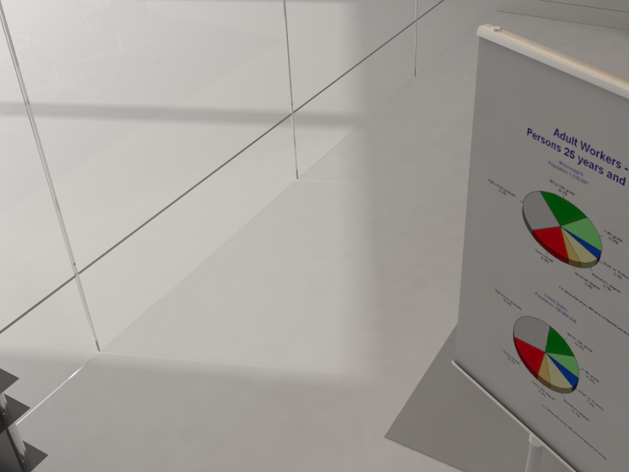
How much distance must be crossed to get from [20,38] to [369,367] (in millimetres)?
2143

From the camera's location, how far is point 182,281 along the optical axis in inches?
171

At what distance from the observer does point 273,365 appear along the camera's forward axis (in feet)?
12.4

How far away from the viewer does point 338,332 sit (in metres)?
3.94

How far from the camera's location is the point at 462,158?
5.31 m

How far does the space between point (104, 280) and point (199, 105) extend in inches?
40.9

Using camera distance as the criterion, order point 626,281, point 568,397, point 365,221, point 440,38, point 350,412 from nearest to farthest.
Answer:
point 626,281 < point 568,397 < point 350,412 < point 365,221 < point 440,38

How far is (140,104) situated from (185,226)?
0.83 meters

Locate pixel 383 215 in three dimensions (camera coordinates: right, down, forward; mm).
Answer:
(436, -130, 4790)

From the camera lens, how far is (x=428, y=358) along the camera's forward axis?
12.3 ft

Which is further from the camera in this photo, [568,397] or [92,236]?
[92,236]

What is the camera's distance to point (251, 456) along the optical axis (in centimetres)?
334

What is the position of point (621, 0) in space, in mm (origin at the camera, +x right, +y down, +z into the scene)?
(2878, -2207, 6986)

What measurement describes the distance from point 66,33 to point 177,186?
44.3 inches

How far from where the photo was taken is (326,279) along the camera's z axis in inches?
169

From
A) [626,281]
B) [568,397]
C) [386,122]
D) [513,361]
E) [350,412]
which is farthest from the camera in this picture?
[386,122]

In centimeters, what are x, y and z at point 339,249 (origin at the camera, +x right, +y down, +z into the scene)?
(15, 8, 452)

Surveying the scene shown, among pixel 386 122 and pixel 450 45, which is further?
pixel 450 45

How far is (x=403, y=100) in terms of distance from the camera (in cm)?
610

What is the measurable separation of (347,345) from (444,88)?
123 inches

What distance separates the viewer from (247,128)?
449cm

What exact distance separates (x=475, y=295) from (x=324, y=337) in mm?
1905

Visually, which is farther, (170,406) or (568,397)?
(170,406)
